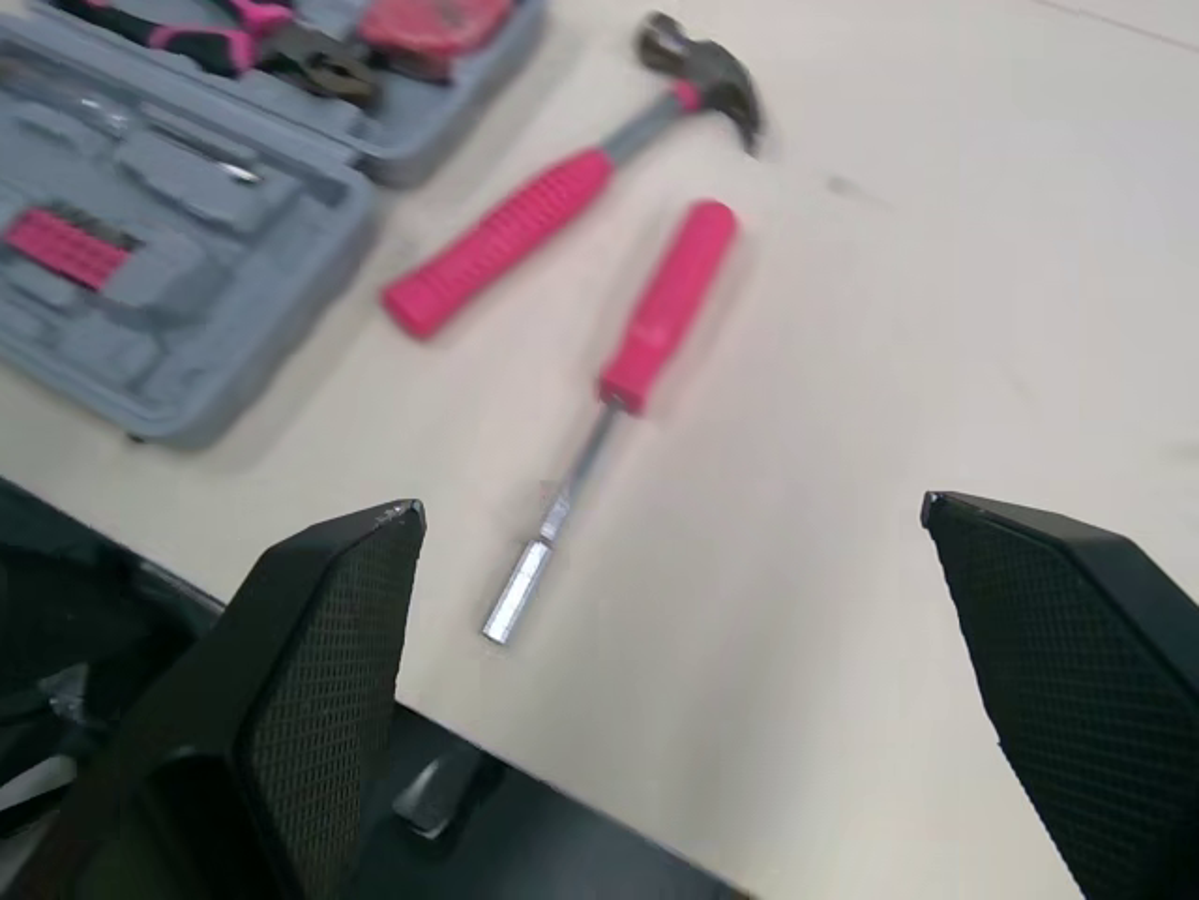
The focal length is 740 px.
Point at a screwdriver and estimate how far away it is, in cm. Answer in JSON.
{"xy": [667, 308], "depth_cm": 24.8}
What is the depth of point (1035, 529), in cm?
7.7
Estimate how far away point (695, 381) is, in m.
0.253
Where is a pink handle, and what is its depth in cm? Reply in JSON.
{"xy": [426, 299], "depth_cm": 25.2}
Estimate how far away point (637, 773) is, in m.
0.204
